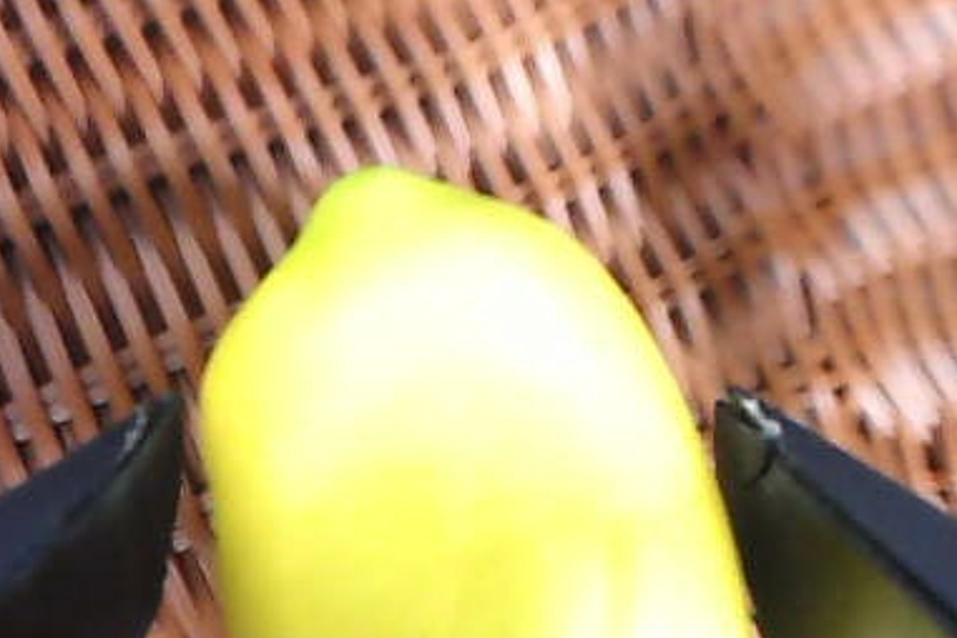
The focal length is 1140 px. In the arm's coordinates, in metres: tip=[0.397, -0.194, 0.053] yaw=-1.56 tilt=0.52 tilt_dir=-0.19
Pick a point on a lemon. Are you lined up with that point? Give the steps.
Lemon: at (473, 513)
Spot straight below the gripper: (452, 430)
Offset right in the picture ≈ -0.002 m
Offset up in the picture ≈ -0.006 m
Picture right, in the arm's axes = (cos(yaw), sin(yaw)) = (cos(-1.56), sin(-1.56)) = (0.011, -1.000)
Picture up, in the arm's axes = (-sin(yaw), cos(yaw)) = (1.000, 0.011)
Move = offset right * picture right + offset up * picture up = -0.002 * (0.011, -1.000) + (-0.006) * (1.000, 0.011) = (-0.006, 0.002) m
Goal = tip + move = (0.397, -0.194) + (-0.006, 0.002) = (0.391, -0.192) m
Distance to move = sqrt((-0.006)^2 + 0.002^2) = 0.006 m
Lined up (within 0.02 m)? 0.006 < 0.02, so yes
